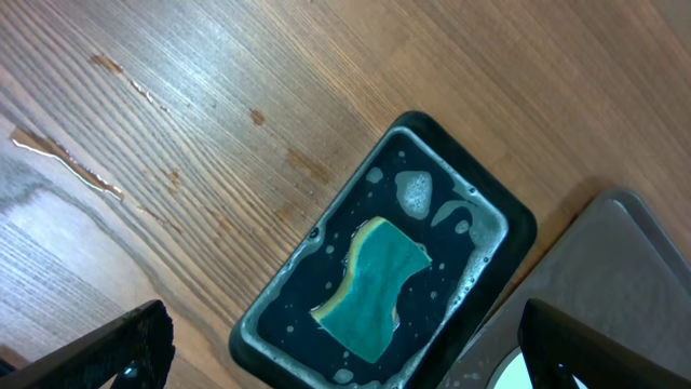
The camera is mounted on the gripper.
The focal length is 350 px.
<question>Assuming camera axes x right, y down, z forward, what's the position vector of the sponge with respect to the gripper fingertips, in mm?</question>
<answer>(25, 54, 240)</answer>
